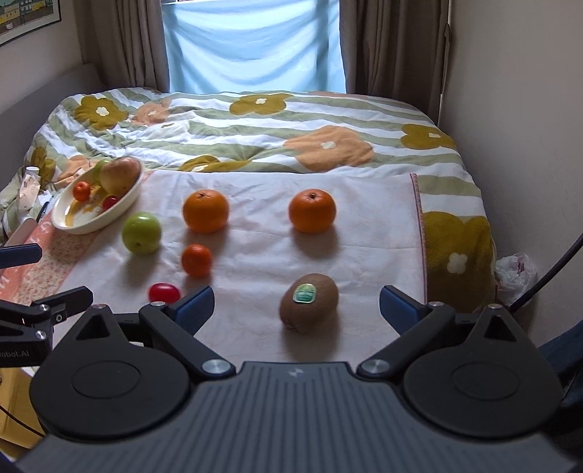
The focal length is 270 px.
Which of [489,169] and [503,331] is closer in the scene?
[503,331]

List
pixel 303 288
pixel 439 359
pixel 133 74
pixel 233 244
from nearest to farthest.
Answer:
pixel 439 359 → pixel 303 288 → pixel 233 244 → pixel 133 74

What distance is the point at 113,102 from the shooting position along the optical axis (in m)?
1.158

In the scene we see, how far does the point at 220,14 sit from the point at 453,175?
1497 mm

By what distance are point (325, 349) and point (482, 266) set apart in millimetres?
474

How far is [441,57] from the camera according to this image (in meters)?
1.010

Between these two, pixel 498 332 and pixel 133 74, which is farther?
pixel 133 74

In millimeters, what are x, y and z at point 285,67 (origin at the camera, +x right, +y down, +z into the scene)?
(-53, -916, 1409)

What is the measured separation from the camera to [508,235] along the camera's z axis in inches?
26.19

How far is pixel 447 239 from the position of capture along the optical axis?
527 millimetres

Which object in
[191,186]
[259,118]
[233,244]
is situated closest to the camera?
[233,244]

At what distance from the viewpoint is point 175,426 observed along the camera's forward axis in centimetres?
3.6

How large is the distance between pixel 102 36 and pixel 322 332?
1.979m

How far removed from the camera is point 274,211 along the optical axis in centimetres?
35.8

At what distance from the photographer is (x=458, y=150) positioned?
103.3 centimetres

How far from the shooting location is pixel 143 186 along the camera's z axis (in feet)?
1.369

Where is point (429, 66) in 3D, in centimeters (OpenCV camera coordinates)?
(69.8, -81.4, 111.1)

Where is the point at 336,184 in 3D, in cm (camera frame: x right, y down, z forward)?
(6.2, -5.7, 39.6)

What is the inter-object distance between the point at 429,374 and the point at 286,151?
81.5 centimetres

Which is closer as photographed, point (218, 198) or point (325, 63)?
point (218, 198)

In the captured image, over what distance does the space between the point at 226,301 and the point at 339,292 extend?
116 mm

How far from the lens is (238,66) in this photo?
1.418 meters

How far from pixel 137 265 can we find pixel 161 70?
5.407 ft
